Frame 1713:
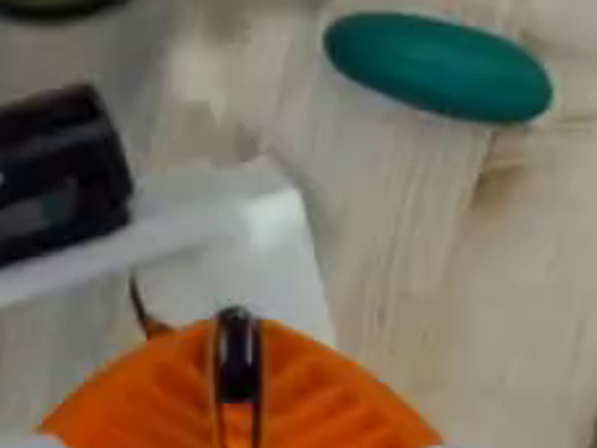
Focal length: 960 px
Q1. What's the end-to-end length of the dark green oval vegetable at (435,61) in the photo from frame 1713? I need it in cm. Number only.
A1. 9.0

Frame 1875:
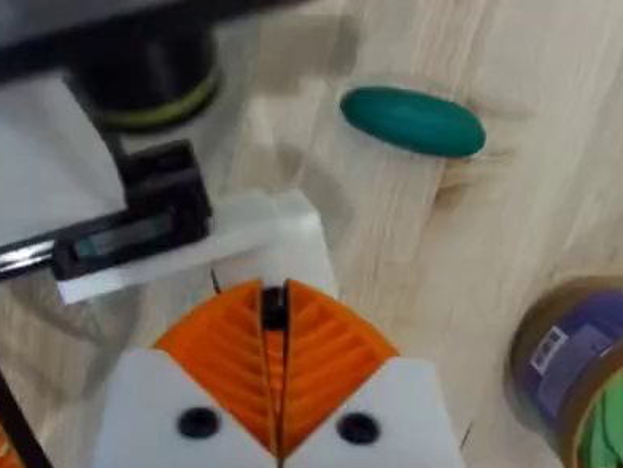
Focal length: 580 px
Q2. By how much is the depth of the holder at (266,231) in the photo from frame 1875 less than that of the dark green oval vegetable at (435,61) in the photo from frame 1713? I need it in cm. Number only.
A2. 16.6

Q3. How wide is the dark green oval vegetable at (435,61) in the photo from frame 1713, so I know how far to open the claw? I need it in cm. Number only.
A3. 3.4

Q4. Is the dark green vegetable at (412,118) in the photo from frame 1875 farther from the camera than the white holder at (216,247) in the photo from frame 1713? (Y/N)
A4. Y

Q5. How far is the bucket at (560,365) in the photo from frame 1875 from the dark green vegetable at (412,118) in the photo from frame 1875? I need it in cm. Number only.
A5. 18.5

